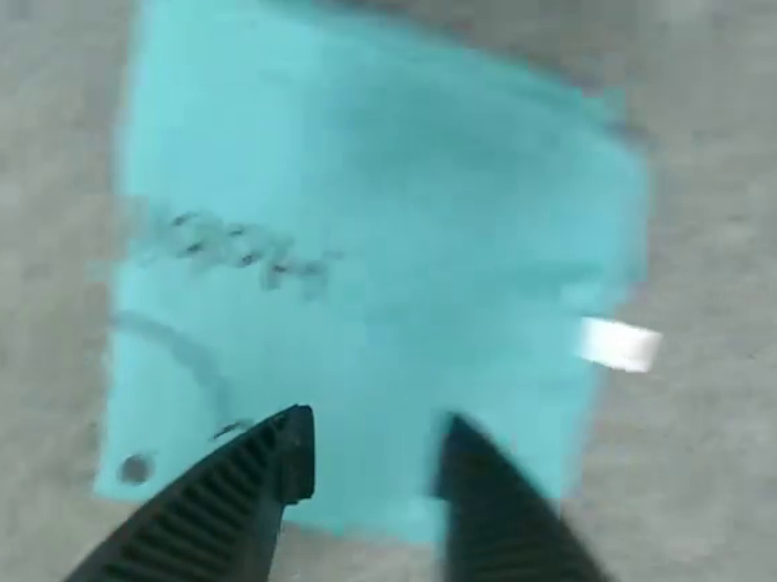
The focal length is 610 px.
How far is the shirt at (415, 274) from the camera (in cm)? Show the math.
Real span ~ 17.4 cm
Opposite edges: (122, 255), (630, 288)
Span in the image = sqrt((630 - 122)**2 + (288 - 255)**2) = 509 px
Depth = focal length * real span / span in the image = 610 * 17.4 / 509 = 20.9 cm
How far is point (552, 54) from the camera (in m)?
0.195
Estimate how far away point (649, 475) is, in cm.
23.4
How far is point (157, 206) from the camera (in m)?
0.199
